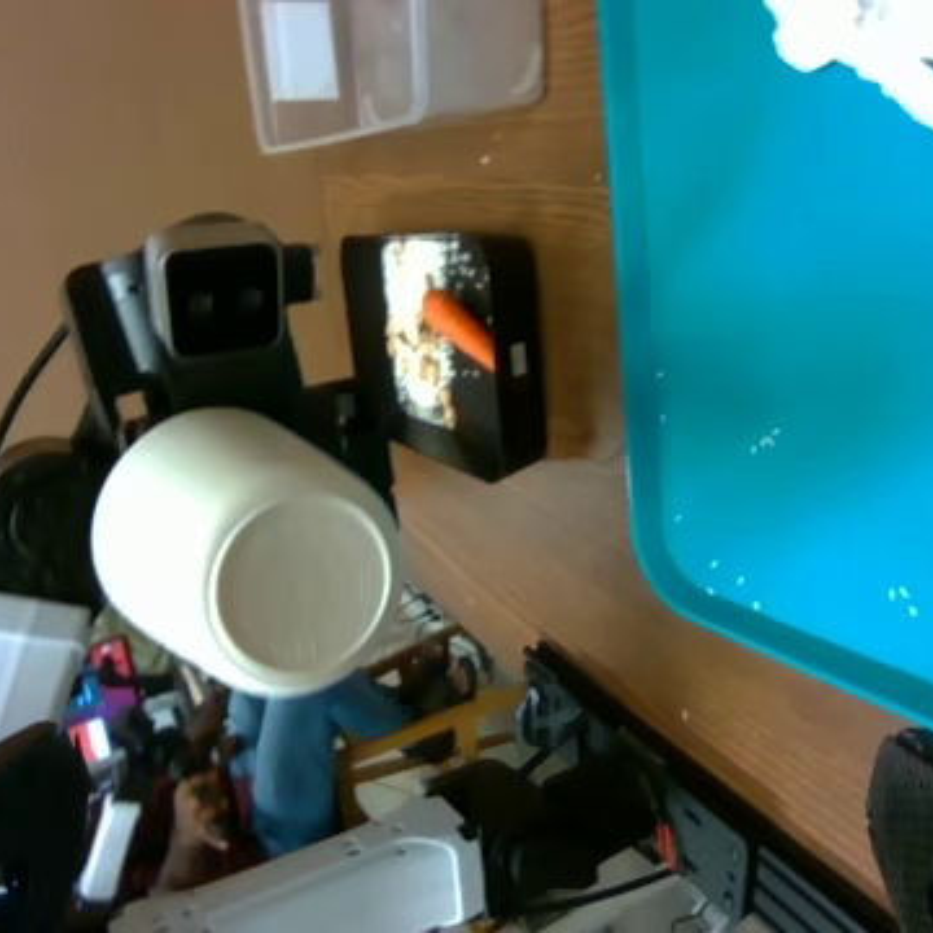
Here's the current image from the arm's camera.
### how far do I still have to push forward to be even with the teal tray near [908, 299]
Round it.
28 cm

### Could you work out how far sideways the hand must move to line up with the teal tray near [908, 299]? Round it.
Right 18 cm

